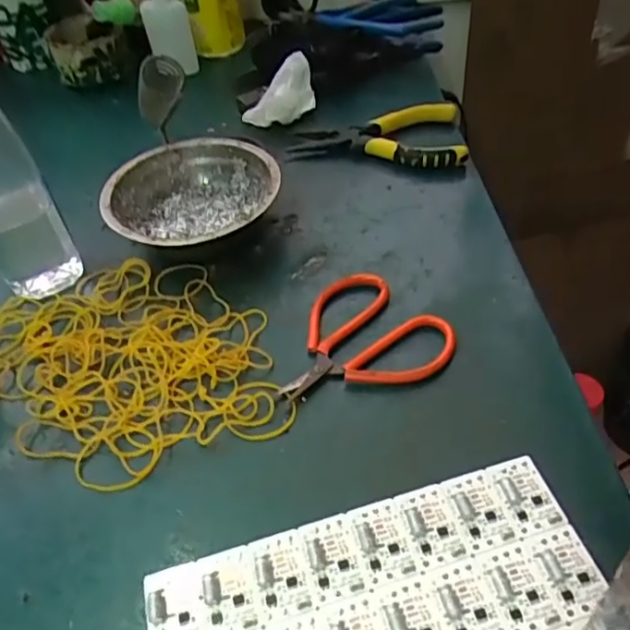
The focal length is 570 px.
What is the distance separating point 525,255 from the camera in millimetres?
856

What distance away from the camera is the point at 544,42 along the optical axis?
0.67 metres

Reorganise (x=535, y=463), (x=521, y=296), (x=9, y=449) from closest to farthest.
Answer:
(x=535, y=463), (x=9, y=449), (x=521, y=296)

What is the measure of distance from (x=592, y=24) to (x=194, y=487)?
2.232 feet

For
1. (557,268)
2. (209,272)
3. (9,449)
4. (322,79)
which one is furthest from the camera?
(557,268)

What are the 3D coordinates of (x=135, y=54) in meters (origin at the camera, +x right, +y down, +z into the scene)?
(-0.183, -0.264, 0.608)

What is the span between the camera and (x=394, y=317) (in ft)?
1.22

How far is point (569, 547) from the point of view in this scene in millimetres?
258

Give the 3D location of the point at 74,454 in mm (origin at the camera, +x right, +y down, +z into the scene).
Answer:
(-135, 79, 317)

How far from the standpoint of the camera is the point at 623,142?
30.37 inches

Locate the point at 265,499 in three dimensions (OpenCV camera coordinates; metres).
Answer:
(-0.026, 0.097, 0.293)

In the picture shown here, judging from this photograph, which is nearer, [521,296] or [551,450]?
[551,450]

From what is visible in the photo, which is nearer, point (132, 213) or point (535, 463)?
point (535, 463)

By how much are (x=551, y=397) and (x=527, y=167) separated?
0.54m

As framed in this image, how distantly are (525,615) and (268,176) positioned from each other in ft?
1.08

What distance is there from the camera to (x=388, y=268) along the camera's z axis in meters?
0.40

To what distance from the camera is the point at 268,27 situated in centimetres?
62.7

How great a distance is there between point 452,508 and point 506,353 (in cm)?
11.0

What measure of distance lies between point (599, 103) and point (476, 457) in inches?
23.28

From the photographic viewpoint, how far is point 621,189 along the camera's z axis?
0.79m

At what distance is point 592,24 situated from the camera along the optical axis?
669 mm

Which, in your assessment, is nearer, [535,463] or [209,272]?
[535,463]

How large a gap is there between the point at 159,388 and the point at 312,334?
98 mm
